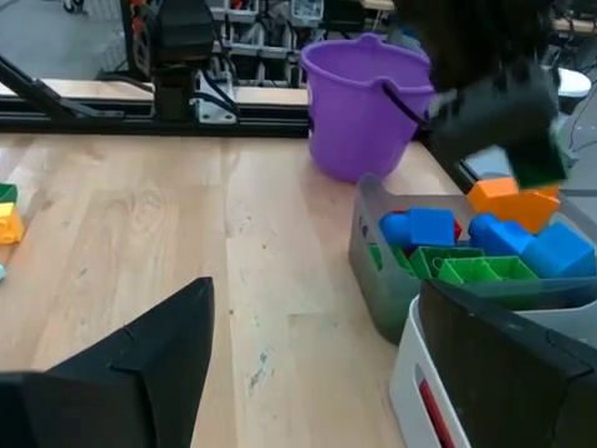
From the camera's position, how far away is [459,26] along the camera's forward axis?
0.22 metres

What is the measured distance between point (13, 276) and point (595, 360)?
384 mm

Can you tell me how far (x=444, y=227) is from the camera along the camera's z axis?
1.121ft

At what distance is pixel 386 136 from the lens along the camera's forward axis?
0.44 metres

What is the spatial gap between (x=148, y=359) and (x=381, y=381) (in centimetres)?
26.1

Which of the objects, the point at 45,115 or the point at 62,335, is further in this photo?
the point at 45,115

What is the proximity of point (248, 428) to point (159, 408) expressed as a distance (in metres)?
0.21

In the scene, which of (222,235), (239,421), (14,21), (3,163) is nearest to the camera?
(239,421)

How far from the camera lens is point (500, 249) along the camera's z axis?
1.111 feet

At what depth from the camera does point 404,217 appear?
0.35 meters

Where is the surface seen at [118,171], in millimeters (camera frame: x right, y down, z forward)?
(-209, -61, 460)

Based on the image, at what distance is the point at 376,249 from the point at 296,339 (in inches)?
3.65

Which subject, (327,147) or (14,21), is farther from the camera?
(14,21)

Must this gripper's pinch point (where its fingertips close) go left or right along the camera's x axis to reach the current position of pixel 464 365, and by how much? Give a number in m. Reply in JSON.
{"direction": "right", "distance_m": 0.029}

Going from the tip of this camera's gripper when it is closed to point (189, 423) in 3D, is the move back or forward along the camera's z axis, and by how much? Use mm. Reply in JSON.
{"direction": "back", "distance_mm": 24}

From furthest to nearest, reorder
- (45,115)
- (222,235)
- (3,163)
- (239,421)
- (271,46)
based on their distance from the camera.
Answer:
1. (271,46)
2. (45,115)
3. (3,163)
4. (222,235)
5. (239,421)

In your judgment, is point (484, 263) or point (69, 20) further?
point (69, 20)

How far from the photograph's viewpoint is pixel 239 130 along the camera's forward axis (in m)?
0.55

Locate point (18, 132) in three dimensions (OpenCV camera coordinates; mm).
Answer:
(-357, -116, 496)

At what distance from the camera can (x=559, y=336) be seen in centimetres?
7.3

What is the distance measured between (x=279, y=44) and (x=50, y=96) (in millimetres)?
1870

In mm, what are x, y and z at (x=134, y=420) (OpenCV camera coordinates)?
(-25, 30, 60)

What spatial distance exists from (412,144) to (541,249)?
0.32m

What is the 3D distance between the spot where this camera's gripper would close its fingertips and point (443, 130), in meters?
0.13

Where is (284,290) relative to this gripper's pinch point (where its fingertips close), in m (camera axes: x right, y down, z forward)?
(-0.019, 0.038, 0.241)

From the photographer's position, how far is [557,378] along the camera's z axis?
0.06 m

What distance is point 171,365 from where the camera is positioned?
74 millimetres
